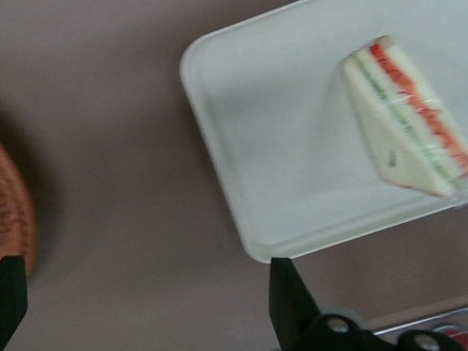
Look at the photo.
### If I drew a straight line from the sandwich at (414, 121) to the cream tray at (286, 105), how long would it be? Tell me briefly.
113 mm

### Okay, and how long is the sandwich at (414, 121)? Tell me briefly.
around 147 mm

